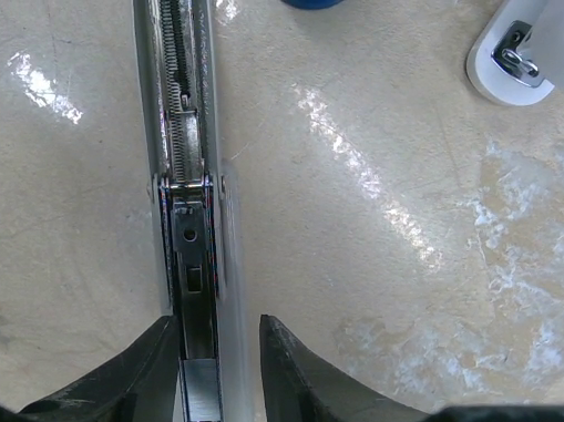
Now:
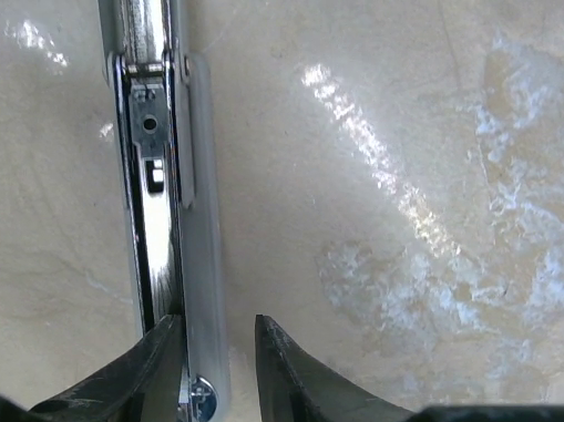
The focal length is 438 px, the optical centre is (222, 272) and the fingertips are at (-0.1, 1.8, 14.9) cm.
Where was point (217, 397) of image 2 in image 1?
out of view
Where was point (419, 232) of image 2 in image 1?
[427, 308]
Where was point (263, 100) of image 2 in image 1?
[285, 199]
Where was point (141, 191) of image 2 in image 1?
[180, 288]
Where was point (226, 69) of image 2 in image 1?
[252, 173]
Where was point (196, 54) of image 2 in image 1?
[226, 164]
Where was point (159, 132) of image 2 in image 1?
[198, 241]
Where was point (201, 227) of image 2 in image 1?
[231, 313]
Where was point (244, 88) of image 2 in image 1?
[268, 189]
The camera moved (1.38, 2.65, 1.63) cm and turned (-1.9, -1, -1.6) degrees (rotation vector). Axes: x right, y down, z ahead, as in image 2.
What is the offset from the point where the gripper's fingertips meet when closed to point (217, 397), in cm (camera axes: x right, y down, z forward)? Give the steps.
In image 1: out of view, so can't triangulate
Depth by eye ≈ 18.3 cm
Right of the camera = (x - centre x) × depth / focal length = (217 - 222) × 18.3 / 438 = -0.2 cm
Down from the camera = (y - centre y) × depth / focal length = (397 - 272) × 18.3 / 438 = 5.2 cm
From the fingertips = (right, down, depth) - fingertips = (-0.2, 5.2, 18.3) - (-0.1, 1.8, 14.9) = (-0.1, 3.4, 3.4) cm
Would closing now pinch that exact spot? no
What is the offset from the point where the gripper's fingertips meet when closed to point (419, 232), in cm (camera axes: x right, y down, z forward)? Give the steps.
In image 1: (427, 308)
Lens distortion: small
Corrected for the turn = (427, 308) rotated by (1.9, 1, 1.6) degrees = (435, 299)
Parallax in y = 299 - 232 = 67 px
Pixels from centre = 299 - 272 = 27 px
Depth = (focal length × move down - pixels from centre × move ahead) / parallax = (438 × 2.65 - 27 × 1.63) / 67 = (1160.7 - 44.01) / 67 = 1116.69 / 67 = 16.7 cm
Right of the camera = (x - centre x) × depth / focal length = (419 - 222) × 16.7 / 438 = 7.5 cm
Down from the camera = (y - centre y) × depth / focal length = (232 - 272) × 16.7 / 438 = -1.5 cm
From the fingertips = (right, down, depth) - fingertips = (7.5, -1.5, 16.7) - (-0.1, 1.8, 14.9) = (7.6, -3.3, 1.8) cm
Would closing now pinch that exact spot? no
